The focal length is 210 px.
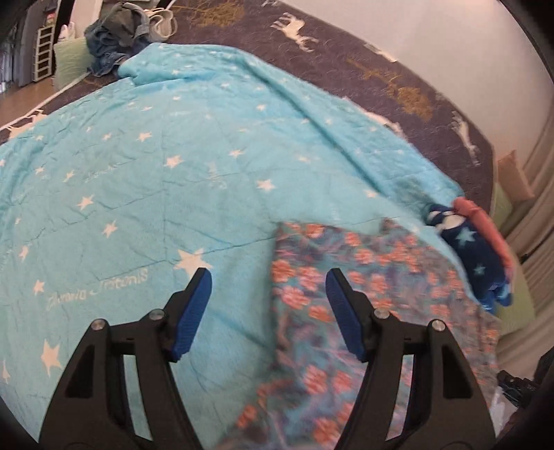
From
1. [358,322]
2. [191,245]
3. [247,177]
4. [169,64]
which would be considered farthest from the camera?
[169,64]

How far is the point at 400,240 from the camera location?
237mm

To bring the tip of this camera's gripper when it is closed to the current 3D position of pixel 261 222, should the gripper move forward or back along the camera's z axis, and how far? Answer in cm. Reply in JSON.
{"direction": "forward", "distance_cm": 6.0}

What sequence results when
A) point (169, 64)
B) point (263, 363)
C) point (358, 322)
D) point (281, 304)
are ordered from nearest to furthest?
point (358, 322)
point (263, 363)
point (281, 304)
point (169, 64)

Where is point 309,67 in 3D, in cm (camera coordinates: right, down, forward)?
(15.6, -57.2, 63.6)

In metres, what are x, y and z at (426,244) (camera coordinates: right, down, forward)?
(0.245, 0.037, 0.261)

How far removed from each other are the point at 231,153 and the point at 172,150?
3.27 inches

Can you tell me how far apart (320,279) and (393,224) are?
0.171 meters

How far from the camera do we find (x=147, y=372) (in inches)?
1.73

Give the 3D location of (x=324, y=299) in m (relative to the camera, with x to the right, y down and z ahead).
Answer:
(0.041, 0.057, 0.144)

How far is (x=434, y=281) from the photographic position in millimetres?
212

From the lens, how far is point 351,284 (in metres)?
0.166

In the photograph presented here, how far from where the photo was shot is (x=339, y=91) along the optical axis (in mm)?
631

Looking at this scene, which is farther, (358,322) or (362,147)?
(362,147)

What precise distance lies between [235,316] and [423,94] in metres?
1.142

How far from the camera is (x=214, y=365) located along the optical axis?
10.2cm

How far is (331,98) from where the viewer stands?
56.6 centimetres

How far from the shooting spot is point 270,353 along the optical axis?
0.383ft

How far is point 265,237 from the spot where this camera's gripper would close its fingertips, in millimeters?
54

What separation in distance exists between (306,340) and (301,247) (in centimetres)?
7.3

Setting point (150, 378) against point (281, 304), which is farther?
point (281, 304)

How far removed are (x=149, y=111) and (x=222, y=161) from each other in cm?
26.1

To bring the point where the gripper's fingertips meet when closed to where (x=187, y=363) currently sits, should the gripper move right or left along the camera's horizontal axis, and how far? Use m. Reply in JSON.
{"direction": "left", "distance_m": 0.047}

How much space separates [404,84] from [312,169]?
85.9 centimetres

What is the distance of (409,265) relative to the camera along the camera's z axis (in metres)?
0.211

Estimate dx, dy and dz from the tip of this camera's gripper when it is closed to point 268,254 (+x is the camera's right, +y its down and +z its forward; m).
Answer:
(0.001, -0.008, 0.039)

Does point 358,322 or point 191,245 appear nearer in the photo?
point 358,322
